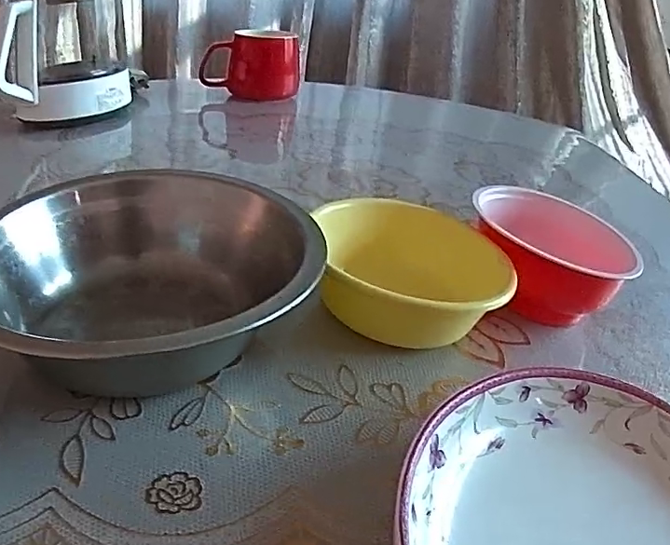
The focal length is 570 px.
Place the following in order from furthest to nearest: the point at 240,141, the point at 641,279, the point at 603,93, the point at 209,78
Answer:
the point at 603,93 > the point at 209,78 > the point at 240,141 > the point at 641,279

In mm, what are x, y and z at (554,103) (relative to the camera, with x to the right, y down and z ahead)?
(692, -577, 1693)

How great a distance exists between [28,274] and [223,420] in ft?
0.41

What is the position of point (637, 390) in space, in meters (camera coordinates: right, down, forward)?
(0.150, 0.047, 0.251)

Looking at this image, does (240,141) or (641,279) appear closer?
(641,279)

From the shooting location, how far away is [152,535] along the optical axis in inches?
6.96

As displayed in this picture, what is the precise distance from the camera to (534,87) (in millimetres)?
1705

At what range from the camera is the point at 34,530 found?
0.17m

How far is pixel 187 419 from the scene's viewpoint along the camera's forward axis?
22.8 centimetres

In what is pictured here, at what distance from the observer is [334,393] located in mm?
256

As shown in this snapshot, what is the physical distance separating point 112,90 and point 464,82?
1421 mm

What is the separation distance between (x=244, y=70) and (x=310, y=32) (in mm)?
1208

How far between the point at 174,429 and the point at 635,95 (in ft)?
6.72

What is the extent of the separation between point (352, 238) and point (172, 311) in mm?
114

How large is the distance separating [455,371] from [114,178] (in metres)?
0.21

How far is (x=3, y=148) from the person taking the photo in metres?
0.51

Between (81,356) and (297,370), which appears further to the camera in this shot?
(297,370)

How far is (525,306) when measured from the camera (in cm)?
33.8

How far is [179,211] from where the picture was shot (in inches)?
11.96

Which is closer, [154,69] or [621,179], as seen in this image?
[621,179]

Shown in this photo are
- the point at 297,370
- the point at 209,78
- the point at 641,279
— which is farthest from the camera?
the point at 209,78

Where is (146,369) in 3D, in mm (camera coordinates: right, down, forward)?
(-72, 36, 210)

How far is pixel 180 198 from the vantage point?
1.002 ft
